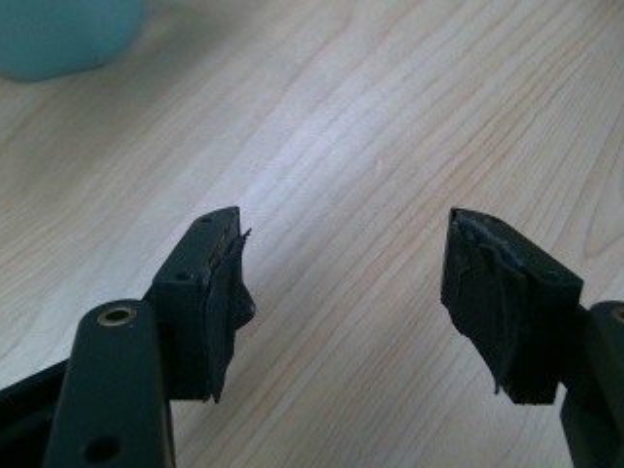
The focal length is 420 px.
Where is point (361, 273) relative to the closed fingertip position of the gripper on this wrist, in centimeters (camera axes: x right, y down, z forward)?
(0.9, 1.2, 3.2)

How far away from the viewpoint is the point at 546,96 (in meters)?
0.174

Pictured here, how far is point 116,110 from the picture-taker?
0.488ft

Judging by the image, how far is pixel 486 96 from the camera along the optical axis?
6.69 inches

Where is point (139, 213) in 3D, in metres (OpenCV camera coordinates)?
(-0.058, -0.007, 0.140)

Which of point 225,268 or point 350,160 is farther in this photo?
point 350,160

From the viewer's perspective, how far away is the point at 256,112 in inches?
6.11

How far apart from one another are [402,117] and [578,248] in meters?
0.081

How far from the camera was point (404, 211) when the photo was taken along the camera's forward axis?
15.2 centimetres

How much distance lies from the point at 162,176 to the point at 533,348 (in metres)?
0.121

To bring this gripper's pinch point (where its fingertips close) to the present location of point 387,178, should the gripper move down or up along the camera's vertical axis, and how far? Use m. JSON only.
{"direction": "up", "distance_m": 0.022}

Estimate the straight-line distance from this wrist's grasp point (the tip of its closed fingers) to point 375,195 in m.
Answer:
0.046

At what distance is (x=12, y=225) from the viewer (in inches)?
5.28

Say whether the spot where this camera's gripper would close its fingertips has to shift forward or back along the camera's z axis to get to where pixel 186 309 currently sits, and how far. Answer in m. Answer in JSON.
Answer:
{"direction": "back", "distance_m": 0.040}

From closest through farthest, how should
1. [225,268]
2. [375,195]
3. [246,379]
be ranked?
1. [225,268]
2. [246,379]
3. [375,195]

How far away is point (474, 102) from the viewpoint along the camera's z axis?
0.553ft

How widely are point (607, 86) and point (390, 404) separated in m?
0.159

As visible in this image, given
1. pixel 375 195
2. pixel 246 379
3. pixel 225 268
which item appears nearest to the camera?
pixel 225 268

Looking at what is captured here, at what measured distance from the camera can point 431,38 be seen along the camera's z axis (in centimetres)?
17.4

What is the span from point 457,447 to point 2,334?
0.145 m

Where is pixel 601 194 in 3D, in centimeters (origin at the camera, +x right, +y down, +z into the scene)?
(11.2, -1.5, 16.5)

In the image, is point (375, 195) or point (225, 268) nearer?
point (225, 268)

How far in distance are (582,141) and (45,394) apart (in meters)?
0.193

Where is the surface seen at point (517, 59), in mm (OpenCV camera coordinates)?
(85, -73, 177)

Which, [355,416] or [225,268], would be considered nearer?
[225,268]

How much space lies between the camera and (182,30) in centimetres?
16.1

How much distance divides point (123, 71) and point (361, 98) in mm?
89
